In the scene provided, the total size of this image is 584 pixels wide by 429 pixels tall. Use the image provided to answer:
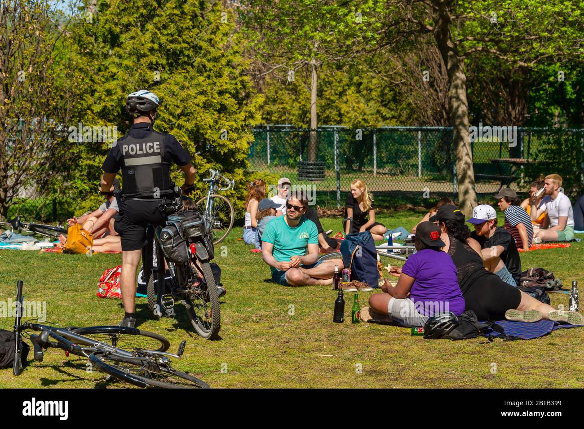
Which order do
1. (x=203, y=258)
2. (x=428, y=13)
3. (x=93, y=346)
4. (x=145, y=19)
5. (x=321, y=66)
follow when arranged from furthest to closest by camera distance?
(x=321, y=66), (x=428, y=13), (x=145, y=19), (x=203, y=258), (x=93, y=346)

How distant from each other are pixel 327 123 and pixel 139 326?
85.1ft

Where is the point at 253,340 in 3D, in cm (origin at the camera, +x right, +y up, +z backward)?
(-37, -121, -725)

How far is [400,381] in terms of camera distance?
19.5 ft

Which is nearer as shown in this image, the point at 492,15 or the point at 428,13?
the point at 492,15

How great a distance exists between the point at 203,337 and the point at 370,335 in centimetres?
164

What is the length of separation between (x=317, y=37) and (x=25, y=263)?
28.8 feet

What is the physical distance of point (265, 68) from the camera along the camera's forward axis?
31016 mm

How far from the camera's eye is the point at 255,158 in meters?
22.7

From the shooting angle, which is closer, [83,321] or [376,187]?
[83,321]

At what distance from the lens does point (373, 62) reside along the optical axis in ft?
89.7

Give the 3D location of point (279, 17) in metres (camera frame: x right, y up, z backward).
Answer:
(-0.29, 4.68, -17.92)

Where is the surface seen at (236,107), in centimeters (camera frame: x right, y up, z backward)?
(-121, 235, -1653)

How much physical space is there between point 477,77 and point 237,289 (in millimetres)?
22302

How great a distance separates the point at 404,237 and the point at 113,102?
6578 millimetres

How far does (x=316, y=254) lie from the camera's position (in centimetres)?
1008

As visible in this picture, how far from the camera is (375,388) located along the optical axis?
5.72 meters

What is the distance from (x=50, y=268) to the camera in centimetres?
1119

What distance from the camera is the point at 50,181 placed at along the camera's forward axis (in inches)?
624

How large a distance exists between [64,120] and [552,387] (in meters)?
12.5

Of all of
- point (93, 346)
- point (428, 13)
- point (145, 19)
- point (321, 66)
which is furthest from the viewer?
point (321, 66)

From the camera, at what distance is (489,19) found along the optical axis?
16.9 meters

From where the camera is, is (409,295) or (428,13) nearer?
(409,295)
